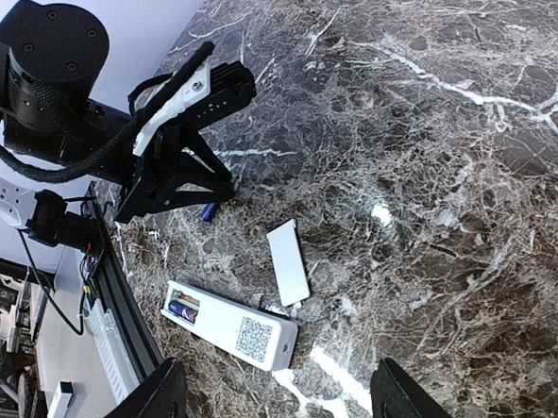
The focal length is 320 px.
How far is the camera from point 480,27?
18.6 centimetres

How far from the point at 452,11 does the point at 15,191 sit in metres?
0.599

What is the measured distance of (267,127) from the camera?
0.304m

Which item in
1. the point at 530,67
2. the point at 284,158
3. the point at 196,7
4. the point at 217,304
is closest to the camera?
the point at 530,67

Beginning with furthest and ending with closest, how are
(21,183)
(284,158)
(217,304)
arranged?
(21,183) → (284,158) → (217,304)

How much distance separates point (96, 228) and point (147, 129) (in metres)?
0.403

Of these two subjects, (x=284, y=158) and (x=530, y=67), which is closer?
(x=530, y=67)

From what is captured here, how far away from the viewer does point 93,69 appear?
0.139 metres

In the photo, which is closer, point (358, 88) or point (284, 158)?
point (358, 88)

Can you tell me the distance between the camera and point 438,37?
0.209 m

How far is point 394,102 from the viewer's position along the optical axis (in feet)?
0.720

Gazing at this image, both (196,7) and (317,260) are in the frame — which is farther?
(196,7)

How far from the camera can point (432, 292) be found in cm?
16.2

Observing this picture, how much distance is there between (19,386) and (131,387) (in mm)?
1875

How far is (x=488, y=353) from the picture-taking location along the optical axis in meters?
0.130

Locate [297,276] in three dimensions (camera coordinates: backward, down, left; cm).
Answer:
(-22.2, 4.7, -1.3)

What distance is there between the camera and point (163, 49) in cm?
65.7

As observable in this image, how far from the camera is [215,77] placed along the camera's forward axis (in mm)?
200

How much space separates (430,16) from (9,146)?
1.123 feet

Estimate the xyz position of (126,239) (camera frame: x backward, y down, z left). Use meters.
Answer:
(-0.440, 0.044, 0.226)

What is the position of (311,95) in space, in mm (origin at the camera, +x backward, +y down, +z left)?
(-279, -102, -29)

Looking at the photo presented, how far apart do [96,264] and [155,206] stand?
1.070 feet

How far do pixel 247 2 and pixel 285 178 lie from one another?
0.377 meters
